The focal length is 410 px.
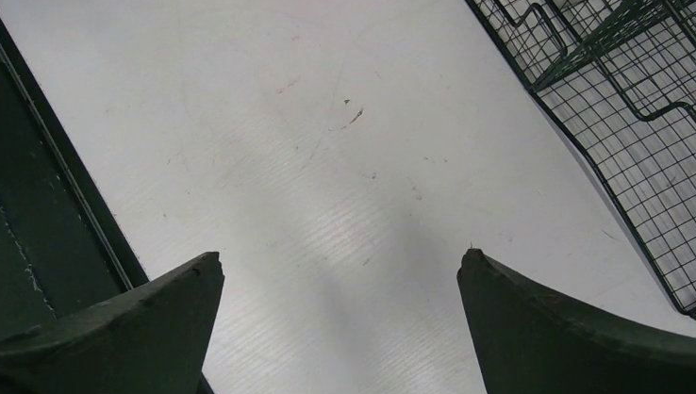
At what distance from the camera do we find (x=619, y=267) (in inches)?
12.99

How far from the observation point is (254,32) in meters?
0.381

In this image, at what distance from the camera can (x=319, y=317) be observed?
13.29 inches

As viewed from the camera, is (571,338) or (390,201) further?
(390,201)

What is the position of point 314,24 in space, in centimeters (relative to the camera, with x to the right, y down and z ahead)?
(-3.1, -15.8, 37.8)

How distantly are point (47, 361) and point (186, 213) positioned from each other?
31.5 centimetres

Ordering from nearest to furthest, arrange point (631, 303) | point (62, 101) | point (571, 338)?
point (571, 338) → point (631, 303) → point (62, 101)

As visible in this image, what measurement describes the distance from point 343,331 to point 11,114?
1.233 ft

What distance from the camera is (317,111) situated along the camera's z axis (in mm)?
365

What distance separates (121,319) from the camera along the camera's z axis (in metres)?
0.083

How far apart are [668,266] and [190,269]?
1.215 feet

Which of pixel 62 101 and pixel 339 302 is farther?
pixel 62 101

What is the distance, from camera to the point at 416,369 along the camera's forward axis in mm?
326

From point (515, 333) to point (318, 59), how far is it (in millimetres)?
322

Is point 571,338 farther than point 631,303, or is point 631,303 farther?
point 631,303

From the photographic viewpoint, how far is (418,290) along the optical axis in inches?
13.24

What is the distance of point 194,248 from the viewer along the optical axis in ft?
1.159

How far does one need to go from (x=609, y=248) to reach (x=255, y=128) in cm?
31.8

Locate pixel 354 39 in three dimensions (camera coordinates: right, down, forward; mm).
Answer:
(5, -143, 374)

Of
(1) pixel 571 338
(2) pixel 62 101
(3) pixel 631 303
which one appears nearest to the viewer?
(1) pixel 571 338

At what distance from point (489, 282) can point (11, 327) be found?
0.427 meters

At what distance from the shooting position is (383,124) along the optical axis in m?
0.360

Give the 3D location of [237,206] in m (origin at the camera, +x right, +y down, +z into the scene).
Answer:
(-0.097, 0.009, 0.357)
